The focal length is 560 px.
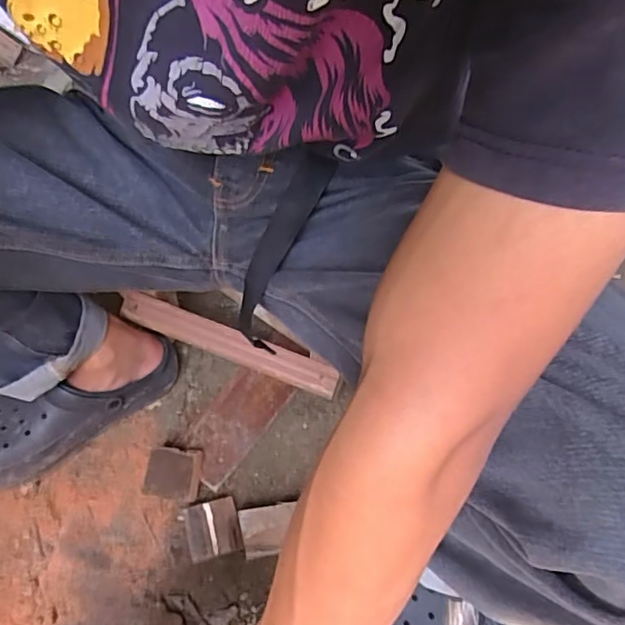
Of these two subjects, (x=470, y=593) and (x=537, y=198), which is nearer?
(x=537, y=198)

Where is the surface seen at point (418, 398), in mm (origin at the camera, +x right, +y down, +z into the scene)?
(40, 33, 212)

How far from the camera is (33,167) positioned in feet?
1.455

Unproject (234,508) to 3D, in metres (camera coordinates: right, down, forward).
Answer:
(-0.095, 0.238, 0.679)

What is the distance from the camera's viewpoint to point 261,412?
2.428 ft

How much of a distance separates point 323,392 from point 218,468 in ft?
0.542

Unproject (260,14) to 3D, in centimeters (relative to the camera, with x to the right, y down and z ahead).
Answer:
(-2.3, -13.1, 24.5)

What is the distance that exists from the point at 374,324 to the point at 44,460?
579 mm

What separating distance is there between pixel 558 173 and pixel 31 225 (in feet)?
1.323

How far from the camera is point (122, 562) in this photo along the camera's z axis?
0.644 metres

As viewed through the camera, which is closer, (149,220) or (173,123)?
(173,123)

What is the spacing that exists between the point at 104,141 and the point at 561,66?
40.1 cm

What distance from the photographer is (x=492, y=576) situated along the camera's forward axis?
1.260 ft

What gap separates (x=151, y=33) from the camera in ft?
0.938

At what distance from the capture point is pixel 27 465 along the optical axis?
657 mm

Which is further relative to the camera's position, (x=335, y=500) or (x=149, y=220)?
(x=149, y=220)

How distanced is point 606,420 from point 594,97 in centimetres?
13.6

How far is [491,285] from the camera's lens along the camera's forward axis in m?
0.202

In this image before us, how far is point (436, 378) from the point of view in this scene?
0.691ft

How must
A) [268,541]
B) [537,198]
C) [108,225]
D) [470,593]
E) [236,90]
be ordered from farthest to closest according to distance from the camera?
[268,541], [108,225], [470,593], [236,90], [537,198]

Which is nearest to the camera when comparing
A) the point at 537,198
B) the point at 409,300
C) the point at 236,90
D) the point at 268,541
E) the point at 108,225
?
the point at 537,198

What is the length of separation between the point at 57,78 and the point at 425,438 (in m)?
1.255

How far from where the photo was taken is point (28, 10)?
0.269 metres
